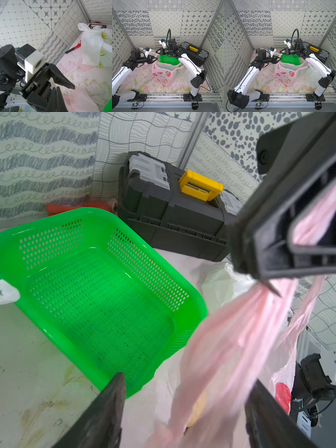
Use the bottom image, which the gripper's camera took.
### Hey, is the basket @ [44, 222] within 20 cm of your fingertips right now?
No

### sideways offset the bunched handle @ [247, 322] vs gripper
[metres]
0.023 m right

